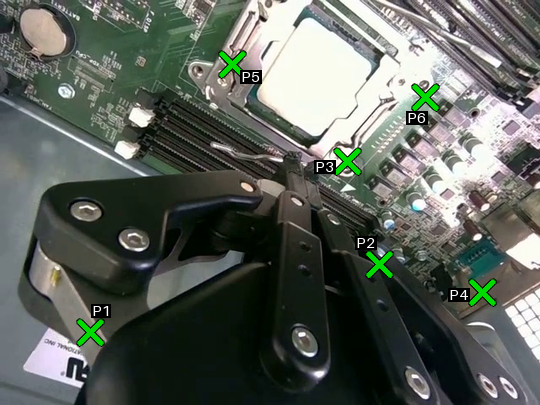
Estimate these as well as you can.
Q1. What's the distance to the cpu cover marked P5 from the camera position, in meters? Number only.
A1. 0.154

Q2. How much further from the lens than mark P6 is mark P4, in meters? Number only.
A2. 0.042

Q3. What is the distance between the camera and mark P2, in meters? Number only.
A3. 0.110

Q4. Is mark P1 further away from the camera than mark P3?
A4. No.

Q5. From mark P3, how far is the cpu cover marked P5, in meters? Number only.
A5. 0.078

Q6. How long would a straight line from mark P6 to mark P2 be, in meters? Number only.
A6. 0.098

